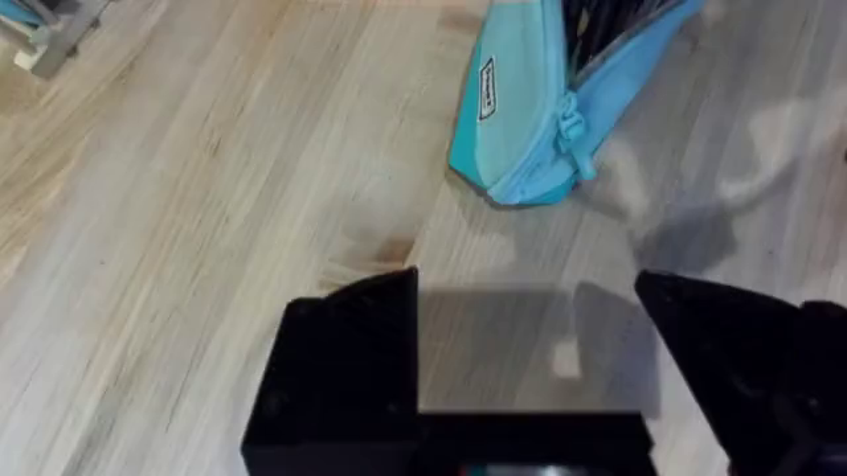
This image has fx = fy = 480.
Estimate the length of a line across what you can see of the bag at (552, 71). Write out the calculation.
True size: about 9.3 cm
Opposite edges: (483, 28), (619, 114)
Size in pixels = sqrt((619 - 483)^2 + (114 - 28)^2) = 161 px
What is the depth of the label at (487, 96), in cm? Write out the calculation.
True size: about 3.3 cm
Opposite edges: (487, 61), (487, 117)
Size in pixels = 117 - 61 = 56 px
Depth = focal length * true size / size in pixels = 480 * 3.3 / 56 = 28.3 cm
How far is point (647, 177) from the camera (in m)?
0.306
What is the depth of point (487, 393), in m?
0.284
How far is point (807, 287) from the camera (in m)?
0.290
